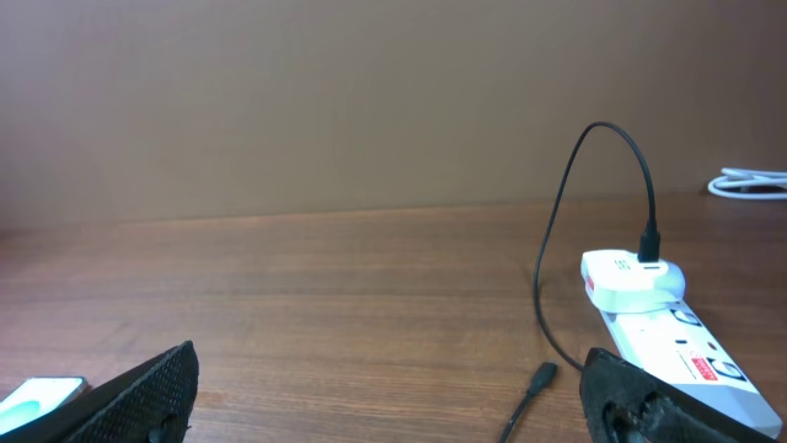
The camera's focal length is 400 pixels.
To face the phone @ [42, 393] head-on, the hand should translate thirty-two centimetres left and twenty-two centimetres down.
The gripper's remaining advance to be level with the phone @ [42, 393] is nineteen centimetres.
